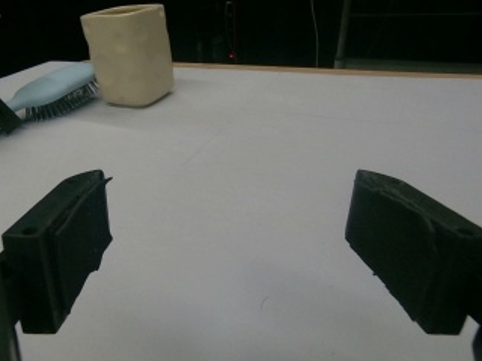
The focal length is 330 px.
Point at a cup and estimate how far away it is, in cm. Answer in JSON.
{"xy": [125, 29], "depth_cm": 35.4}
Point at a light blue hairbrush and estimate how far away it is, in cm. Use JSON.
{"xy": [61, 91], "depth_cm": 39.7}
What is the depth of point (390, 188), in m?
0.084
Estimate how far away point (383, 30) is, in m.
1.449
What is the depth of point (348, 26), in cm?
150.0
